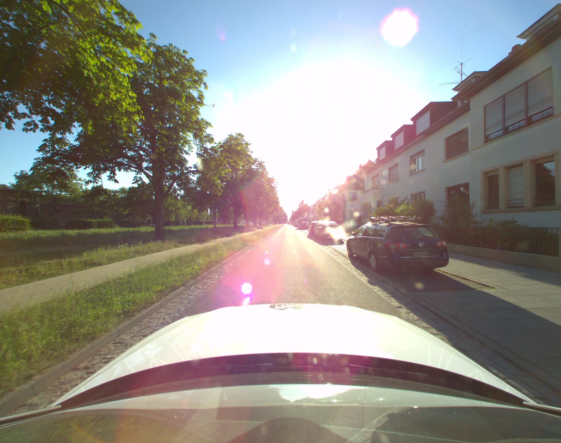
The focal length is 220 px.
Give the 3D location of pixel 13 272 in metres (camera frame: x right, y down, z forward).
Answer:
(-7.01, 1.32, 5.83)

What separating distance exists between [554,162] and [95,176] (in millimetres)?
19455

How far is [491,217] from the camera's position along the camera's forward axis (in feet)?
30.8

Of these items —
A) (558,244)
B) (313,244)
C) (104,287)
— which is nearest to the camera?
(104,287)

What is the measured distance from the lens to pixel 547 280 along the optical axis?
490 cm

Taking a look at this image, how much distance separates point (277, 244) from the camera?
48.9 ft

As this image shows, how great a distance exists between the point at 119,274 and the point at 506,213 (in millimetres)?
14137

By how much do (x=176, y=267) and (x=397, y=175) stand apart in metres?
19.8

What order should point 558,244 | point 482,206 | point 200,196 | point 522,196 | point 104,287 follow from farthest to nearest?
point 200,196 > point 482,206 > point 522,196 > point 558,244 > point 104,287

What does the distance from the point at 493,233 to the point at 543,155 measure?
125 inches

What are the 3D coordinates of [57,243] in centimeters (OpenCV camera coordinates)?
(-1163, 115, 1156)

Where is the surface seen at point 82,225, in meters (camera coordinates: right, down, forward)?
(-31.76, 0.65, 35.40)

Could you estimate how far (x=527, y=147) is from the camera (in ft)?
25.8

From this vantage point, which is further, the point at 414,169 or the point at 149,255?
the point at 414,169

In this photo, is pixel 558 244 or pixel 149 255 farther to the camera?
pixel 149 255

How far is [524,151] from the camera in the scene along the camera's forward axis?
26.3ft

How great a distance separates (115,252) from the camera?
9.49m

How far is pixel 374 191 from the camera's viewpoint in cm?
2225

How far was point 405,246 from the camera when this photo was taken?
564 cm

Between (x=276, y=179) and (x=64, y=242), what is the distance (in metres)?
35.8

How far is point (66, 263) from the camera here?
6885 mm

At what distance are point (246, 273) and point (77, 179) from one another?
12.1m

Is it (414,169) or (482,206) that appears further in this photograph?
(414,169)
